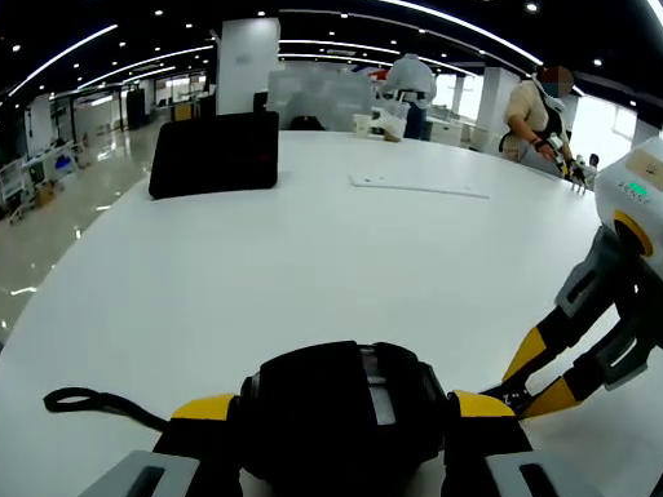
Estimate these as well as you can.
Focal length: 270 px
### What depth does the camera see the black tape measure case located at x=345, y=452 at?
about 6.6 centimeters

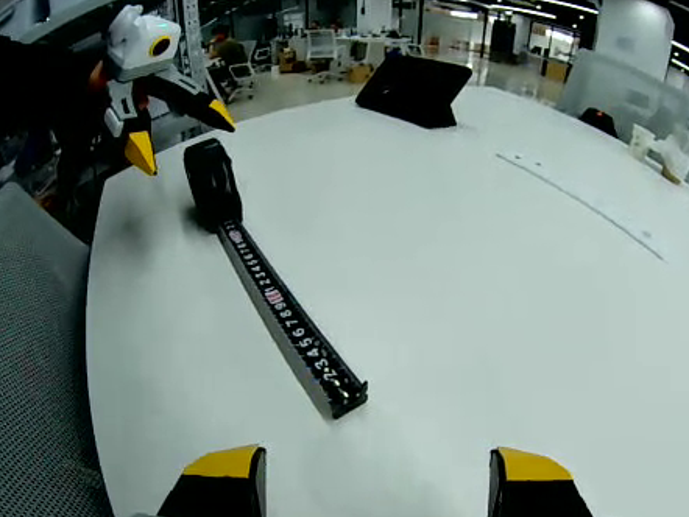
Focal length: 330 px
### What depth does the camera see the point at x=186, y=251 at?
about 30.9 centimeters

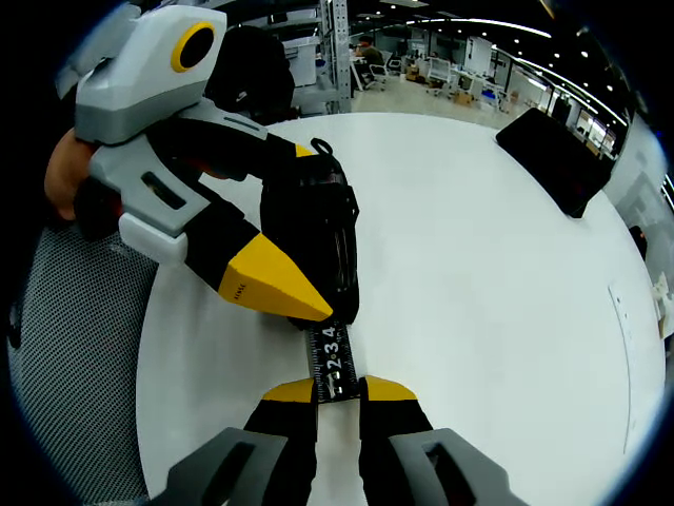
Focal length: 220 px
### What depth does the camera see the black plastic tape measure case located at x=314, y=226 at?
about 10.7 centimeters

